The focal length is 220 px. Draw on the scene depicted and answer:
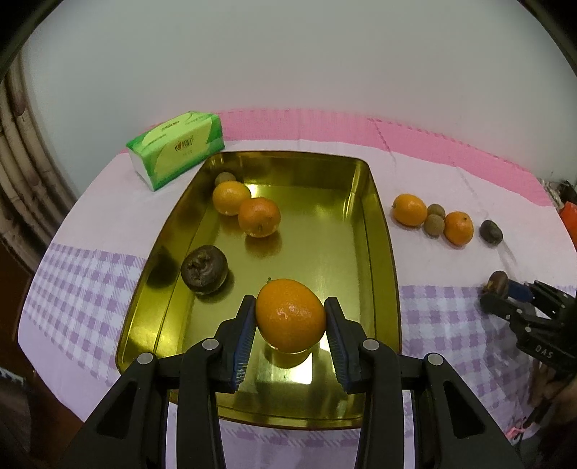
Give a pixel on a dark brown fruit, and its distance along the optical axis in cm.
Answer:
(203, 268), 16.6 cm

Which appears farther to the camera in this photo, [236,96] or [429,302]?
[236,96]

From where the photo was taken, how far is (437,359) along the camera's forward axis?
0.060 m

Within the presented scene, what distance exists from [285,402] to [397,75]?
546 mm

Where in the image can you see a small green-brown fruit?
(225, 178)

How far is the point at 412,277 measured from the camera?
18.7 centimetres

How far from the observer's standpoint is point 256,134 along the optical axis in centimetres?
35.5

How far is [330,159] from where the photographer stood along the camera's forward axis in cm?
21.9

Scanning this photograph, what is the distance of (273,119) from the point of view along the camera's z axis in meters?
0.393

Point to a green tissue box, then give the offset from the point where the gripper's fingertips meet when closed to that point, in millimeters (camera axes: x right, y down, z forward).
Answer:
[177, 147], offset (-152, -166, 124)

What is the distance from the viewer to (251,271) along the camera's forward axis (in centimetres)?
19.1

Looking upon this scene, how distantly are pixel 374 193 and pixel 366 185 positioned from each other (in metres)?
0.032

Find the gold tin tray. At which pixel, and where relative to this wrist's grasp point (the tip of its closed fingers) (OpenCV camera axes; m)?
(382, 253), offset (0.073, -0.027, 0.032)

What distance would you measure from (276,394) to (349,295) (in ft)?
0.324

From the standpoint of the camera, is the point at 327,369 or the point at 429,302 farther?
the point at 429,302

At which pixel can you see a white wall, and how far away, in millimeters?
[289, 53], 320 millimeters

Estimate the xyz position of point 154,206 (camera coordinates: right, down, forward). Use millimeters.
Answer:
(-173, -47, 245)

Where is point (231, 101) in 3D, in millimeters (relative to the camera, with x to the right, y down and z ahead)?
(-129, -321, 414)

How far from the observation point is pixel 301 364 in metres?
0.144

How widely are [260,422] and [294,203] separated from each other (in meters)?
0.206

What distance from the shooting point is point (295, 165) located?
232 millimetres

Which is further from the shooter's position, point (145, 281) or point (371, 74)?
point (371, 74)
